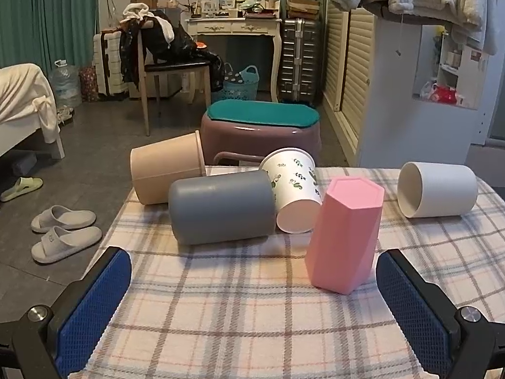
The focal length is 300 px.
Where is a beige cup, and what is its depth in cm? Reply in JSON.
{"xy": [157, 164], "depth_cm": 33.7}
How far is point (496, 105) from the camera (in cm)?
114.9
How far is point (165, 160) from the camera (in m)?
0.339
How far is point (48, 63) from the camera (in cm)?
283.8
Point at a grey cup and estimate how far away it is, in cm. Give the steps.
Location: (233, 206)
Opposite edges: (170, 214), (274, 201)
Span in pixels = √((274 - 170)² + (214 - 201)²) = 105 px
Real span ≈ 10.2 cm
Depth = focal length × real span / span in pixels = 300 × 10.2 / 105 = 29.1 cm
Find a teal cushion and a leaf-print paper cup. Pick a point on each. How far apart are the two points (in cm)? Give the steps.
Teal cushion: pixel (252, 112), depth ≈ 83.2 cm
Leaf-print paper cup: pixel (289, 169), depth ≈ 33.6 cm
Difference in the image plane ≈ 15.9 cm
Depth difference = 83.2 - 33.6 = 49.6 cm
Distance = √(difference in the image plane² + depth difference²) = √(15.9² + 49.6²) = 52.1 cm
